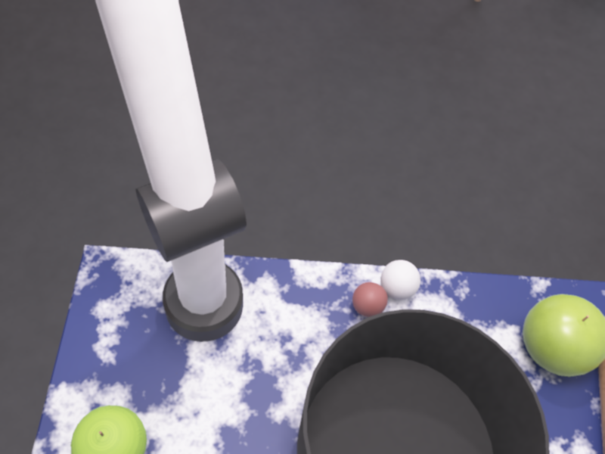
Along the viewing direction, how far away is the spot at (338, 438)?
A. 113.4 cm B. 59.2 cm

B

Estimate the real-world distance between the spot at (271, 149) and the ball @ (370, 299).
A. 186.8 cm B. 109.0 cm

B

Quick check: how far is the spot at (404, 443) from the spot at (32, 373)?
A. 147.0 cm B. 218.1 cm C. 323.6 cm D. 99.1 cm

D

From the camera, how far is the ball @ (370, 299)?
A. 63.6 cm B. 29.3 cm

A

